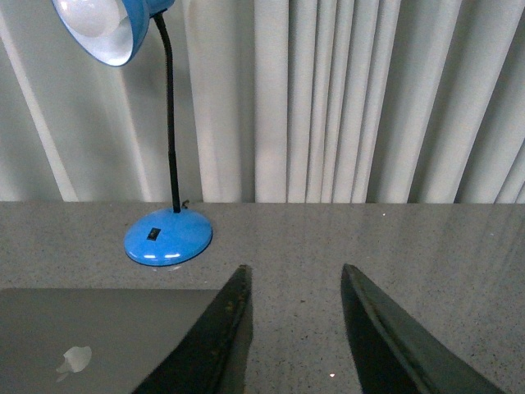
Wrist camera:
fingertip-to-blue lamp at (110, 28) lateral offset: left 16.9 cm
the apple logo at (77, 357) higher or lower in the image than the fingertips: lower
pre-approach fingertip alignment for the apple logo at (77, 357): left 20.7 cm and down 24.9 cm
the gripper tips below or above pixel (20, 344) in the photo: above
